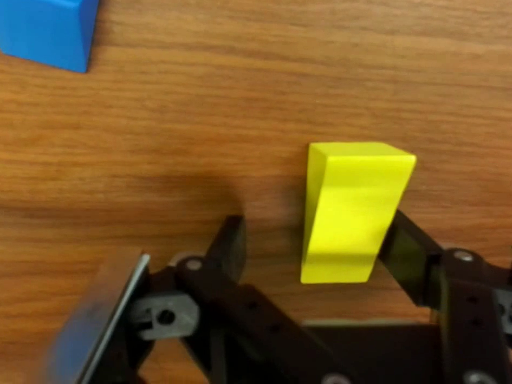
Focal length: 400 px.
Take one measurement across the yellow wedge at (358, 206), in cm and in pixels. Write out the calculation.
Actual size ≈ 6.0 cm
Edge pixels: (354, 283), (363, 142)
Size in pixels = √((363 − 354)² + (283 − 142)²) = 141 px
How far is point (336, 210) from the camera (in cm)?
15.0
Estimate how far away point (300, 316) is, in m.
0.191
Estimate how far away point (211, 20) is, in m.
0.154
